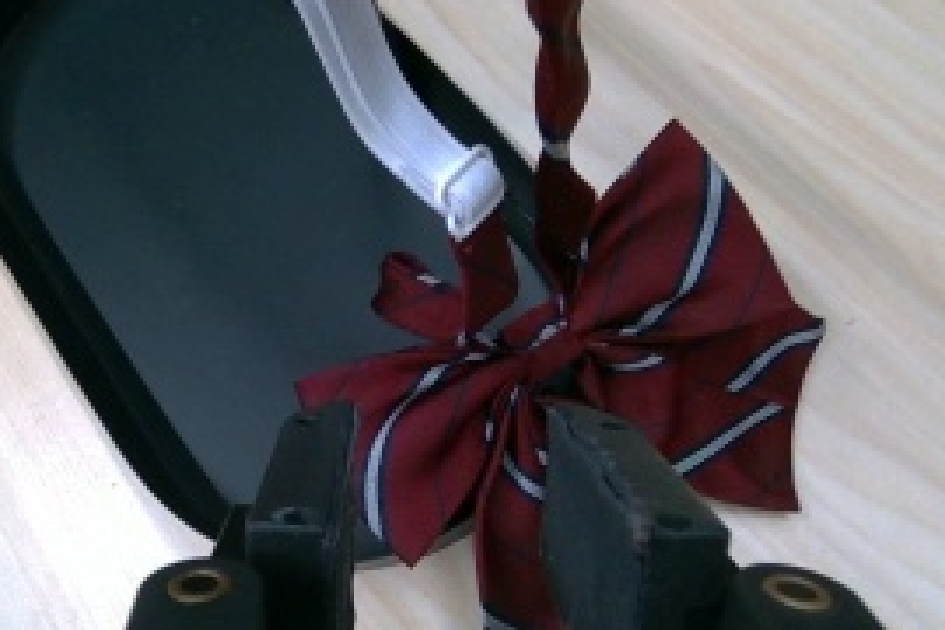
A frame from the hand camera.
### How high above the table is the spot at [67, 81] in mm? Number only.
0

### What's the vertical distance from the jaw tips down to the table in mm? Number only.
132

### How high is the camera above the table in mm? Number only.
242

